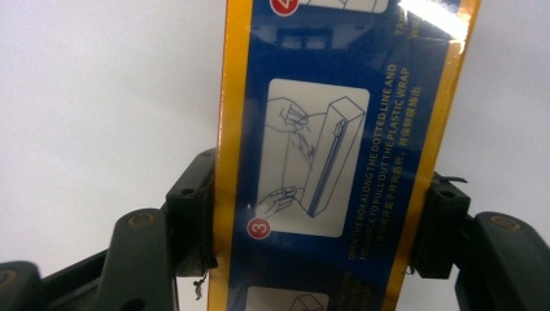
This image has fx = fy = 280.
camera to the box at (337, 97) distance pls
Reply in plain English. I'd say 66 millimetres.
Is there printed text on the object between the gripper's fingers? Yes, it has printed text on it.
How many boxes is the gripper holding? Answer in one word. One
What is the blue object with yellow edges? A box of plastic wrap
